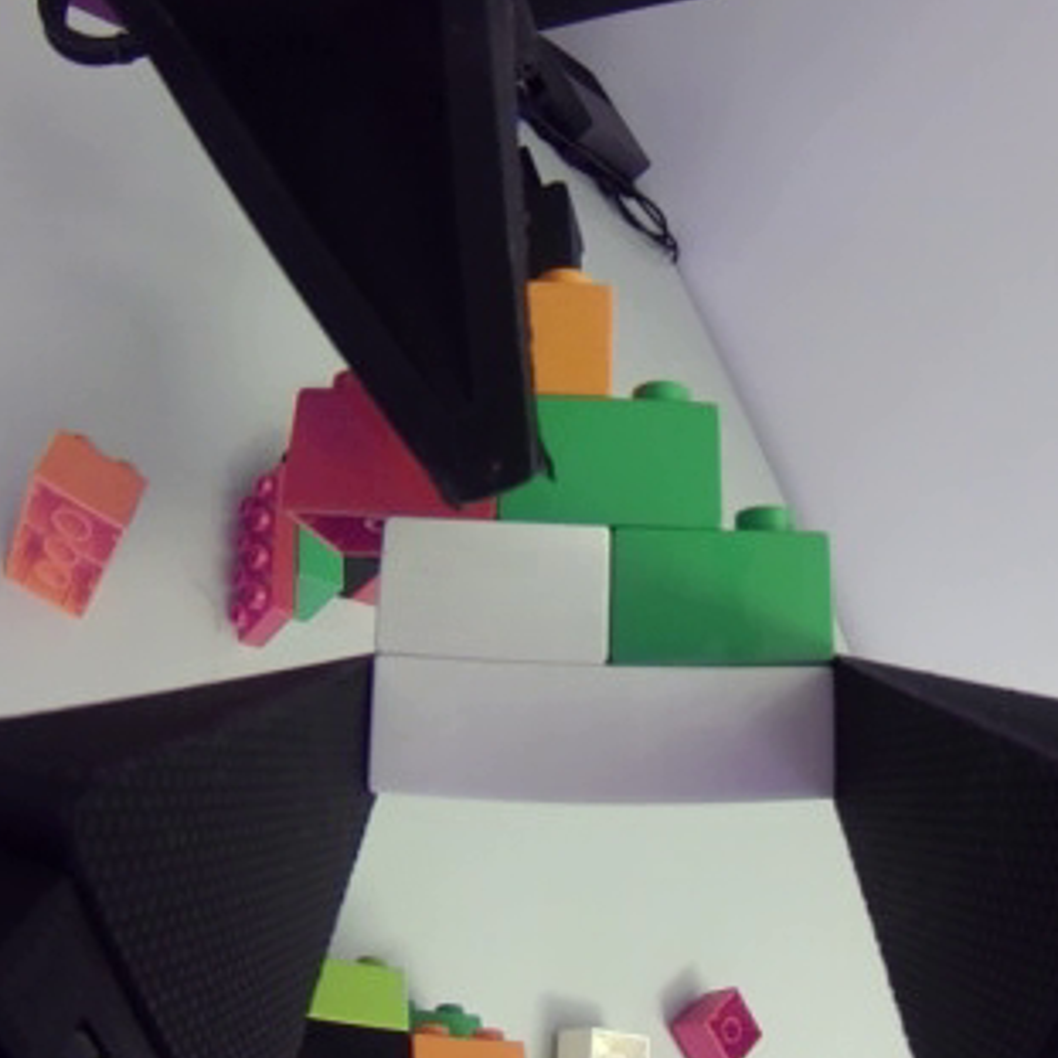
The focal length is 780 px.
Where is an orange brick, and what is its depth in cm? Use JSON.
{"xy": [566, 331], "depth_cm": 12.2}
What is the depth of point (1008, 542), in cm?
60.4
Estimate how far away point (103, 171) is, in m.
0.310
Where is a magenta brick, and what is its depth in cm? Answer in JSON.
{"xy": [260, 566], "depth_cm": 25.2}
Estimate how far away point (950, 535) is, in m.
0.642
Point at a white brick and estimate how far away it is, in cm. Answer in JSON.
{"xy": [593, 654], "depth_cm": 10.9}
